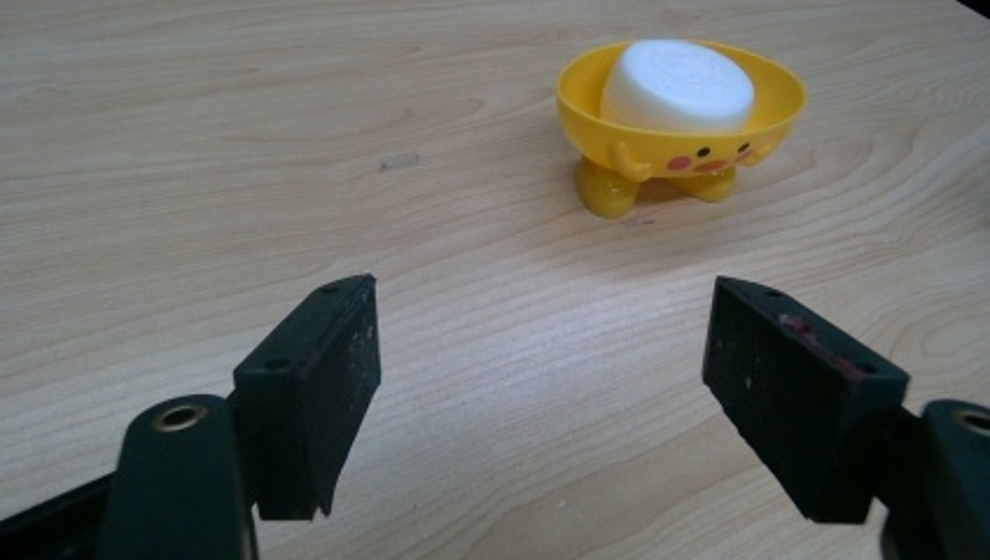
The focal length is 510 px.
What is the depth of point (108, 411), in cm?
17.1
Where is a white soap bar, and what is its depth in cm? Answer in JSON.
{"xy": [678, 89], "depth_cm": 21.5}
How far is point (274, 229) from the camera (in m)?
0.225
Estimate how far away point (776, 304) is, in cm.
8.6
